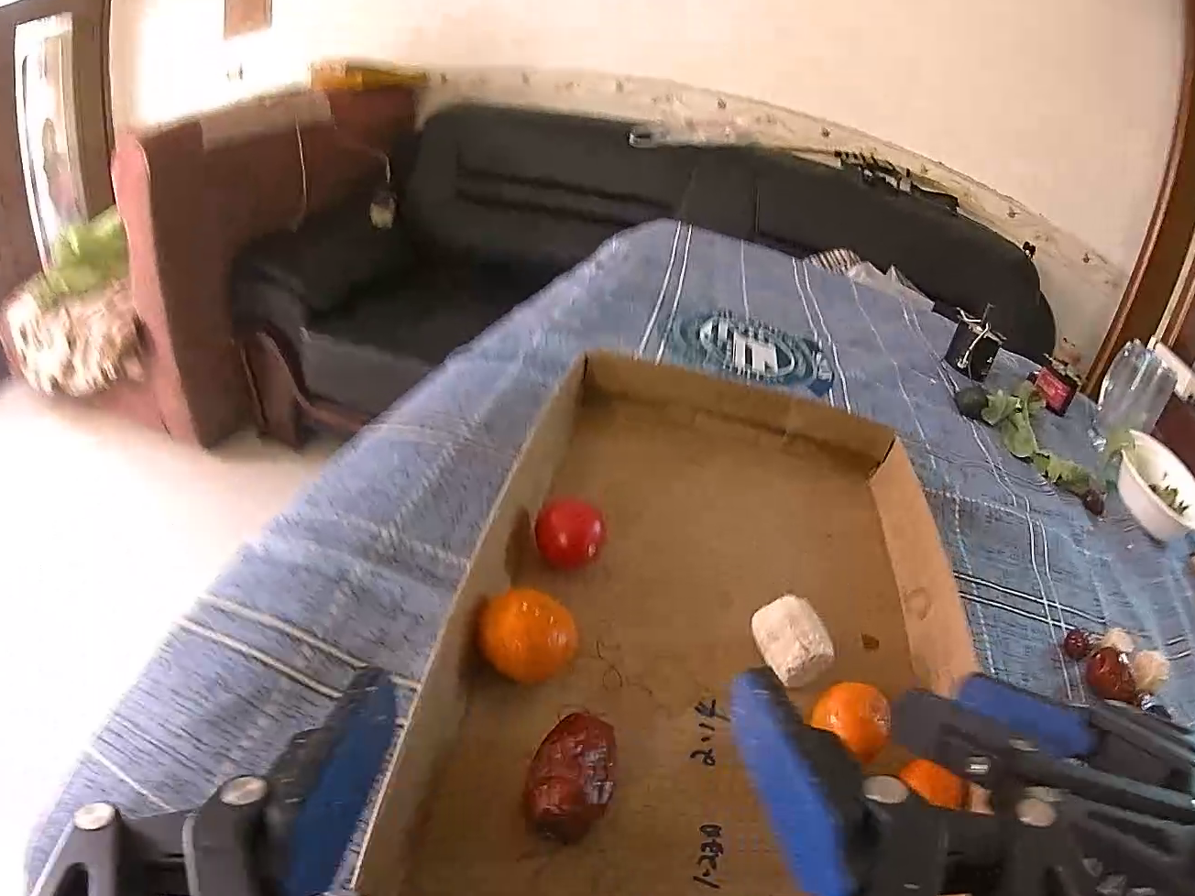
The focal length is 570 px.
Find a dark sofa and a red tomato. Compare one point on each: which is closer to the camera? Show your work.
Dark sofa: pixel (569, 183), depth ≈ 125.5 cm
Red tomato: pixel (569, 533), depth ≈ 22.9 cm
Comparison: 22.9 < 125.5
Closer to the camera: red tomato
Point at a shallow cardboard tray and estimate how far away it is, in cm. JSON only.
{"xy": [908, 496], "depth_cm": 27.4}
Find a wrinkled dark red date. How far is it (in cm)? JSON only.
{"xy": [571, 776], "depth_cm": 15.9}
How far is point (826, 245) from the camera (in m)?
1.132
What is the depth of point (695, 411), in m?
0.327
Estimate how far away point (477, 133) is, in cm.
127.3
